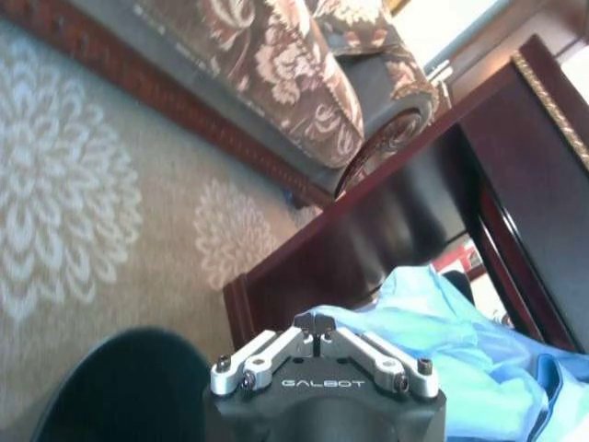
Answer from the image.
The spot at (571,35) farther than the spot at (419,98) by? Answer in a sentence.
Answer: The spot at (571,35) sits 1134 millimetres further back.
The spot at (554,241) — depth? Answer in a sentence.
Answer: The depth is 517 millimetres.
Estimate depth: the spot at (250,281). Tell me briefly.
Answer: Depth: 807 millimetres.
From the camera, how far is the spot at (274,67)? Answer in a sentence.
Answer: Its depth is about 726 millimetres.
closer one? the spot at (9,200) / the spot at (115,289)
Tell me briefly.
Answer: The spot at (9,200), I think.
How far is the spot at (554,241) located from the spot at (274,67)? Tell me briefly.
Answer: About 625 millimetres, straight-line.
